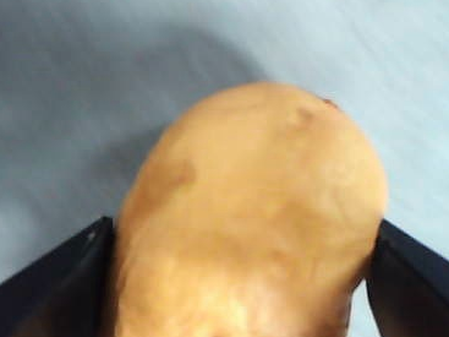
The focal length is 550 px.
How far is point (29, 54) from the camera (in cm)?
14.7
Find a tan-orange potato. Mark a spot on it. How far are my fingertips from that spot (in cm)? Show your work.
Where the fingertips would meet: at (236, 233), depth ≈ 13.3 cm
Tan-orange potato: at (253, 208), depth ≈ 9.9 cm
Ahead = object depth - fingertip depth = 9.9 - 13.3 = -3.4 cm
Right of the fingertips ≈ 0.3 cm
Down from the fingertips ≈ -1.1 cm
Total distance = √(ahead² + right² + down²) = √((-3.4)² + 0.3² + (-1.1)²) = 3.6 cm
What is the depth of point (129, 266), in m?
0.102
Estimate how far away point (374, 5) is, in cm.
15.9
